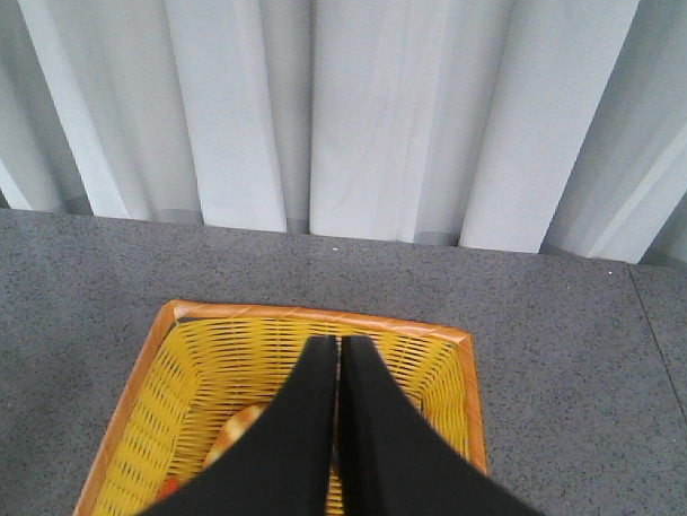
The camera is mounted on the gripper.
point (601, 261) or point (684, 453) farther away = point (601, 261)
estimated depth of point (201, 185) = 0.626 metres
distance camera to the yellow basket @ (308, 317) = 0.510 metres
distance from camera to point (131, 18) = 0.505 metres
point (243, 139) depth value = 0.560 metres
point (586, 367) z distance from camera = 0.572 metres
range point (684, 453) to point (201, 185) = 0.548 metres
